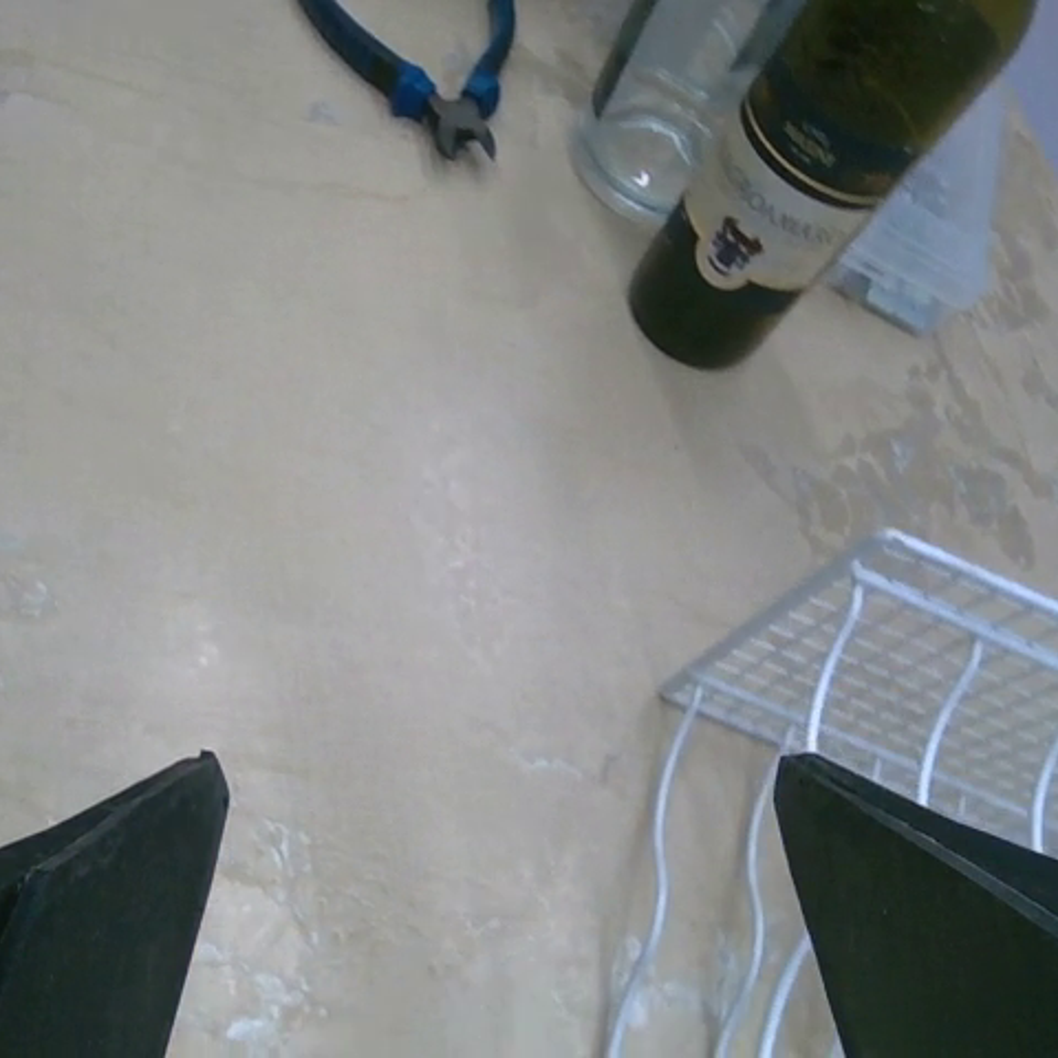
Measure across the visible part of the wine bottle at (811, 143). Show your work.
Real size: about 6.7 cm
Edge pixels: (749, 90), (878, 201)
Size in pixels = sqrt((878 - 749)^2 + (201 - 90)^2) = 170 px
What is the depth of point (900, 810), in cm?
11.0
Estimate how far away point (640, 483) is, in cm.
43.8
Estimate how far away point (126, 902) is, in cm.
10.7
